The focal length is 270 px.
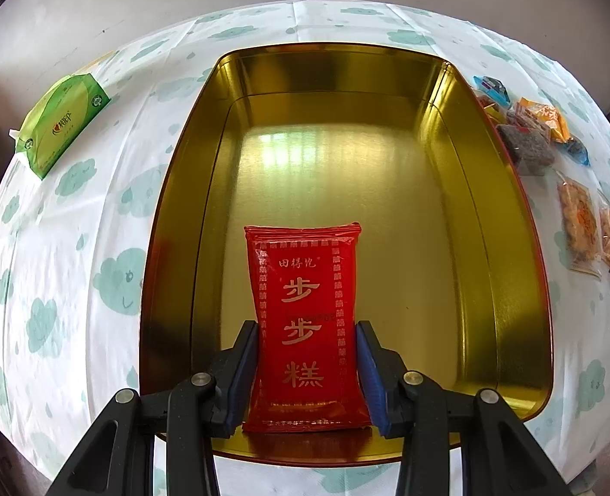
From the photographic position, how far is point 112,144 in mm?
195

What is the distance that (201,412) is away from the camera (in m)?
0.06

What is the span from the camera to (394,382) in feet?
0.23

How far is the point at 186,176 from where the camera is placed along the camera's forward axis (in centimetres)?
12.5

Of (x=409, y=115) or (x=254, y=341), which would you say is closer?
(x=254, y=341)

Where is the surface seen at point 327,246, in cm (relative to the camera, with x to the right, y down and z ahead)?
(0.9, -0.1, 11.2)

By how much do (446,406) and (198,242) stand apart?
13.8 cm

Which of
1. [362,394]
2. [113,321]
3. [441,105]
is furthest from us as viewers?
[441,105]

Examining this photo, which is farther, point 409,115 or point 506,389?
point 409,115

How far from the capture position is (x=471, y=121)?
13.8cm

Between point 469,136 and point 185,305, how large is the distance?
0.662 ft

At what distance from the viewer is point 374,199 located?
0.16m

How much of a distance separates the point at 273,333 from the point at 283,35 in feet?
1.08

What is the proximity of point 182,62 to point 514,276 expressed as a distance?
14.87 inches

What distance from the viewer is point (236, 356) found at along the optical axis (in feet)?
0.28

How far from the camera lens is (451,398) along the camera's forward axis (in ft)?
0.21

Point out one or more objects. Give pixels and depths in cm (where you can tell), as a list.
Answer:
- red packet (304, 325): 10.4 cm
- open gold tin (460, 209): 15.2 cm
- green tissue pack (65, 123)

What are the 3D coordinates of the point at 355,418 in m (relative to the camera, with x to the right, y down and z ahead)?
(0.020, 0.067, 0.089)
